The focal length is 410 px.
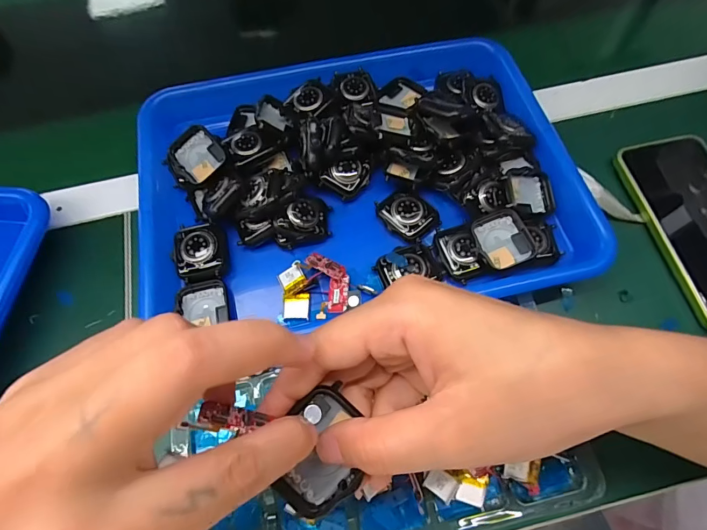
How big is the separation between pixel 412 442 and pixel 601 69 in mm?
1040

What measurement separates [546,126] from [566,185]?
54 mm

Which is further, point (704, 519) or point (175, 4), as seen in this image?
point (175, 4)

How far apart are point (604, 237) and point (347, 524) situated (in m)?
0.254

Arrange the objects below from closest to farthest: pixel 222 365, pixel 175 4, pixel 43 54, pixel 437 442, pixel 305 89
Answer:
pixel 222 365, pixel 437 442, pixel 305 89, pixel 43 54, pixel 175 4

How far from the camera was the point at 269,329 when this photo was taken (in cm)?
12.1

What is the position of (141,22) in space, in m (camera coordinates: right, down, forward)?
(-0.950, -1.088, 1.831)

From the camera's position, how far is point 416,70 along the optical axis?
1.238 feet

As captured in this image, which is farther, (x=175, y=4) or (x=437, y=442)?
(x=175, y=4)

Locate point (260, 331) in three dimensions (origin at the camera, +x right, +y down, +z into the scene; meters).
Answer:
(-0.027, 0.019, 0.118)

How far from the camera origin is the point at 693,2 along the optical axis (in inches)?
26.84

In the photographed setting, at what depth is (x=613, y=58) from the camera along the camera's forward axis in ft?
2.817

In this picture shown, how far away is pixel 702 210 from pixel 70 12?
2.171 metres

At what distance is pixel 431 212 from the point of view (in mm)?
311

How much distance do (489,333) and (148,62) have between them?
224.7 cm

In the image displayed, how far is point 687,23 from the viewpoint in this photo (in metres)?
0.699

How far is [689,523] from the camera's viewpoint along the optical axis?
48.6cm

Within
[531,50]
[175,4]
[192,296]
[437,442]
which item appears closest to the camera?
[437,442]

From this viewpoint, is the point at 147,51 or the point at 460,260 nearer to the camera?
the point at 460,260

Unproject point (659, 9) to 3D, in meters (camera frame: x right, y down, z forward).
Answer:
(0.558, -0.465, 0.743)

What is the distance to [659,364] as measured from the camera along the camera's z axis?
140 millimetres

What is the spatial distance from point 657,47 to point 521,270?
0.773 metres

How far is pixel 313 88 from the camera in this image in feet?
1.114
